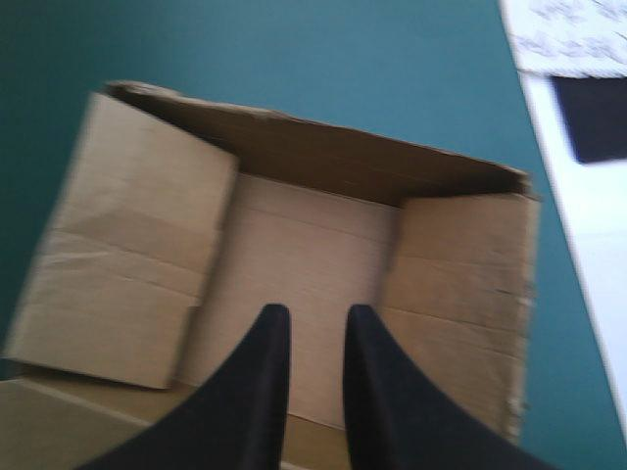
From the camera, how far is the point at (563, 251)? (Unit: millimetres) -> 386 mm
From the camera, how far is the point at (466, 102)? (Unit: millimetres) -> 428 mm
From the camera, how far is the point at (485, 23)? (Unit: millimetres) -> 450 mm
From the camera, how far is the point at (618, 408)? (Unit: millimetres) -> 352 mm
From the camera, how far is the point at (431, 82)? (Unit: millimetres) -> 435 mm
From the camera, how far is the point at (540, 435)? (Unit: millimetres) -> 348 mm
